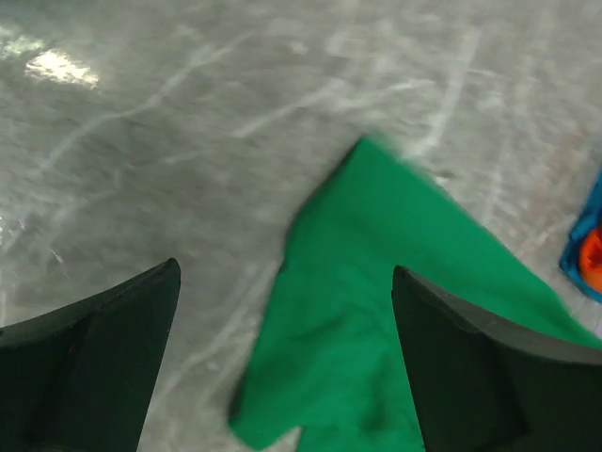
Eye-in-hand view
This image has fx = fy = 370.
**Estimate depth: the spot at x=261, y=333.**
27 cm

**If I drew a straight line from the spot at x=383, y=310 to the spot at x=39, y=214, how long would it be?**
26 cm

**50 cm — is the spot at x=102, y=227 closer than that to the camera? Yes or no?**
yes

